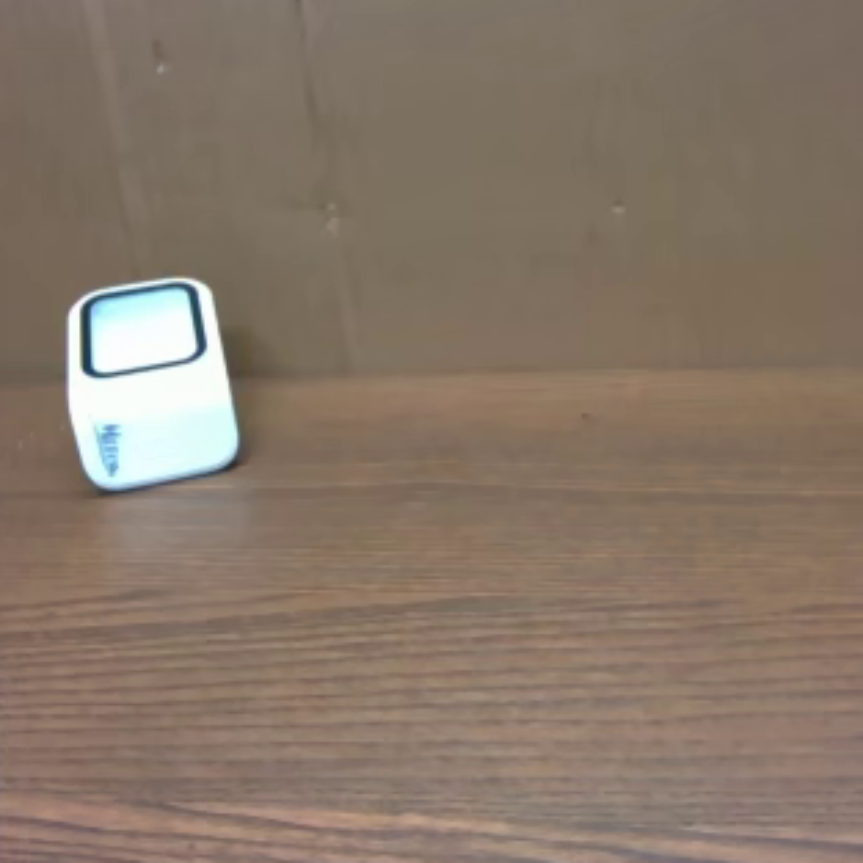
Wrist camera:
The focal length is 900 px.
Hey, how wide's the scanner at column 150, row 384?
9.0 cm wide.
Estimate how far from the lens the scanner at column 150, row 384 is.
About 51.2 cm.
